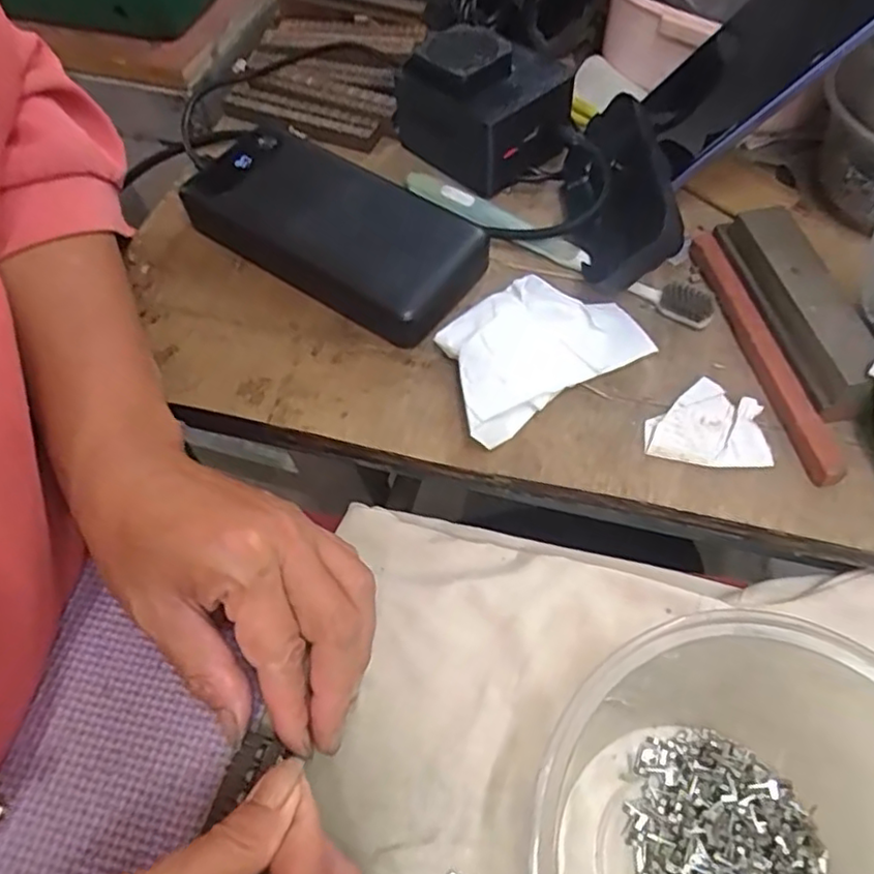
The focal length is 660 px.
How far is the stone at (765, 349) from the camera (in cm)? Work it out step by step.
Edge pixels: (702, 231), (835, 484)
True size ≈ 13.6 cm
Size in pixels = √((835 − 702)² + (484 − 231)²) = 286 px
Distance = focal length × true size / size in pixels = 660 × 13.6 / 286 = 31.4 cm
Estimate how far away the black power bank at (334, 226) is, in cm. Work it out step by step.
Edge pixels: (216, 158), (462, 298)
True size ≈ 14.7 cm
Size in pixels = √((462 − 216)² + (298 − 158)²) = 283 px
Distance = focal length × true size / size in pixels = 660 × 14.7 / 283 = 34.3 cm
